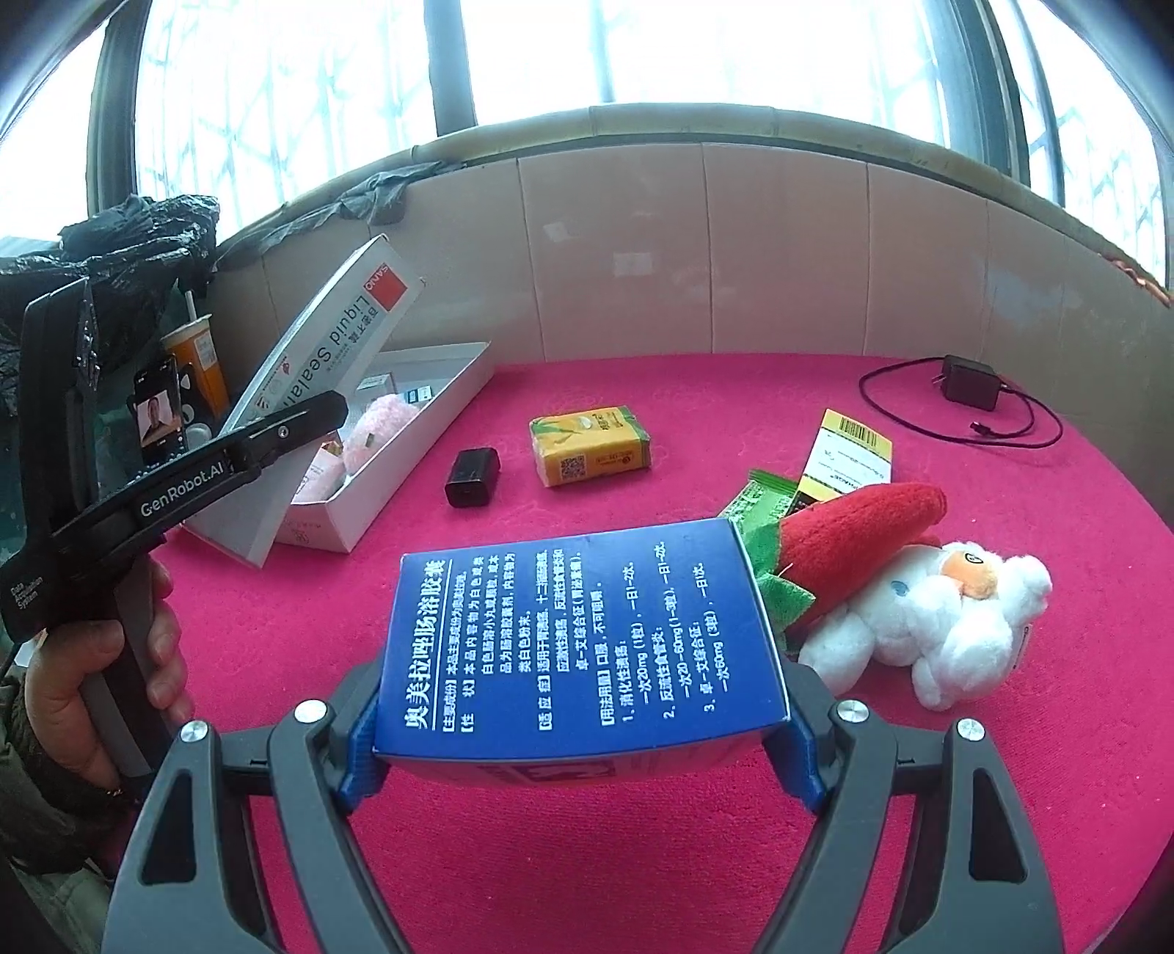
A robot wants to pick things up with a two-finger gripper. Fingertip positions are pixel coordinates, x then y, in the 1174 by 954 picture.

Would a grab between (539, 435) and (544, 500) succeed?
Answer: Yes

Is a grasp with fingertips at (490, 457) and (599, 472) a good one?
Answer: No

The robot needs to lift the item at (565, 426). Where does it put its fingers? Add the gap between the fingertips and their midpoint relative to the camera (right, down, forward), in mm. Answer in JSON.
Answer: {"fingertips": [[529, 455], [654, 448]], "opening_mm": 90, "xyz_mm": [7, -34, 322]}

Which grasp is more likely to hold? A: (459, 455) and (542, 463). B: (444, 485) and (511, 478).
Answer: B

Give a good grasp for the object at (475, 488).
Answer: [[452, 520], [505, 451]]

